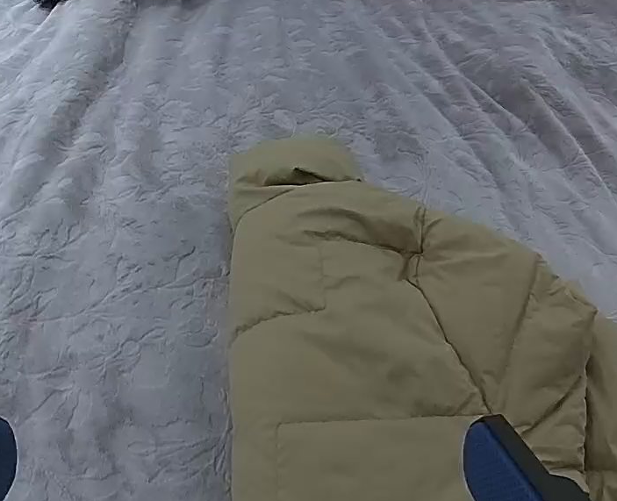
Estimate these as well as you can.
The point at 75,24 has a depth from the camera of 645 millimeters.
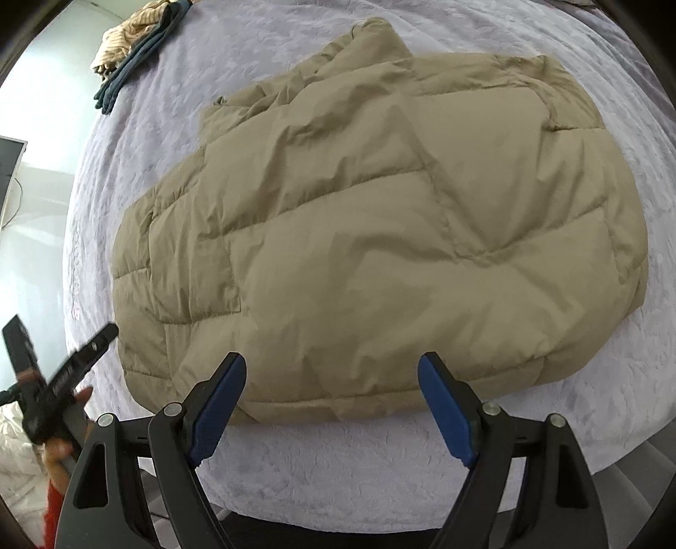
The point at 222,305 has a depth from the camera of 186 millimeters.
